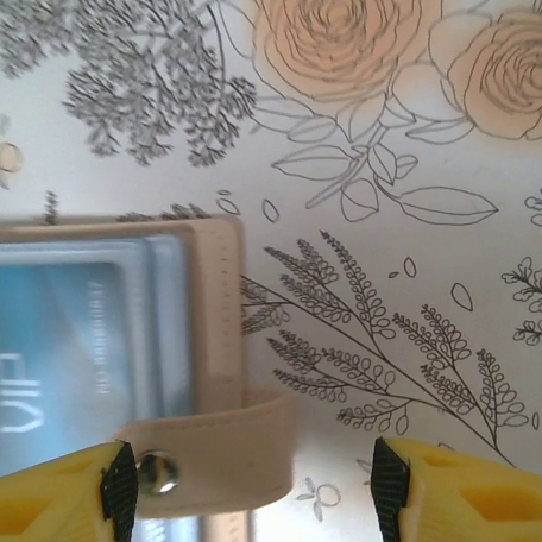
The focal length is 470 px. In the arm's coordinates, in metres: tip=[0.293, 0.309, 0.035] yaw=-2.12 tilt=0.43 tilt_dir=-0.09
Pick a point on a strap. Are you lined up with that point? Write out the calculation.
Strap: pixel (224, 457)
Spot straight below the gripper: (261, 447)
Gap right in the image: about -0.008 m
Gap up in the image: about -0.002 m
Image right, in the arm's axes = (cos(yaw), sin(yaw)) = (cos(-2.12), sin(-2.12)) = (-0.522, -0.853)
Image up, in the arm's axes = (-sin(yaw), cos(yaw)) = (0.853, -0.522)
Move = gap right * image right + gap up * image up = -0.008 * (-0.522, -0.853) + (-0.002) * (0.853, -0.522) = (0.002, 0.008) m
New position = tip + move = (0.293, 0.309) + (0.002, 0.008) = (0.295, 0.317) m
Distance to move = sqrt(0.002^2 + 0.008^2) = 0.008 m
Lined up (within 0.02 m)? 0.008 < 0.02, so yes
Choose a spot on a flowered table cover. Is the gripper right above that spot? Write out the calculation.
Flowered table cover: pixel (401, 178)
Spot straight below the gripper: (261, 447)
Gap right in the image: about 0.031 m
Gap up in the image: about 0.057 m
Image right, in the arm's axes = (cos(yaw), sin(yaw)) = (cos(-2.12), sin(-2.12)) = (-0.522, -0.853)
Image up, in the arm's axes = (-sin(yaw), cos(yaw)) = (0.853, -0.522)
Move = gap right * image right + gap up * image up = 0.031 * (-0.522, -0.853) + 0.057 * (0.853, -0.522) = (0.032, -0.056) m
New position = tip + move = (0.293, 0.309) + (0.032, -0.056) = (0.325, 0.253) m
Distance to move = sqrt(0.032^2 + (-0.056)^2) = 0.064 m
Lined up (within 0.02 m)? 0.064 >= 0.02, so no
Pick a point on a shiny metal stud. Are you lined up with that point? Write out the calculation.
Shiny metal stud: pixel (157, 474)
Spot straight below the gripper: (261, 447)
Gap right in the image: about -0.022 m
Gap up in the image: about -0.006 m
Image right, in the arm's axes = (cos(yaw), sin(yaw)) = (cos(-2.12), sin(-2.12)) = (-0.522, -0.853)
Image up, in the arm's axes = (-sin(yaw), cos(yaw)) = (0.853, -0.522)
Move = gap right * image right + gap up * image up = -0.022 * (-0.522, -0.853) + (-0.006) * (0.853, -0.522) = (0.006, 0.022) m
New position = tip + move = (0.293, 0.309) + (0.006, 0.022) = (0.299, 0.331) m
Distance to move = sqrt(0.006^2 + 0.022^2) = 0.023 m
Lined up (within 0.02 m)? 0.023 >= 0.02, so no
